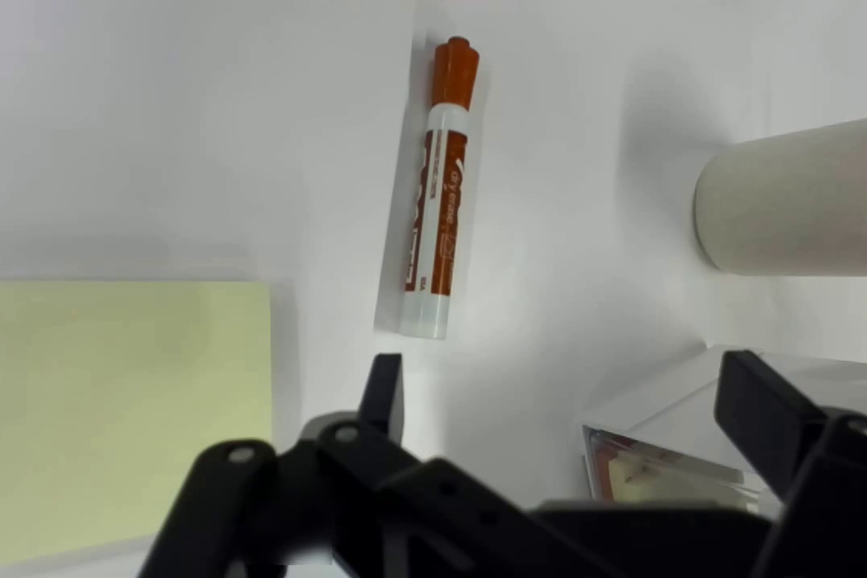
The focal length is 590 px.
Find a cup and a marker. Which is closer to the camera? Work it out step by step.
Cup: at (823, 199), depth ≈ 27.9 cm
Marker: at (455, 65), depth ≈ 22.8 cm
Compare the depths: 22.8 < 27.9
Closer to the camera: marker
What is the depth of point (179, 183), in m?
0.19
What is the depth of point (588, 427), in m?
0.30
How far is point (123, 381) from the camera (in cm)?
17.3
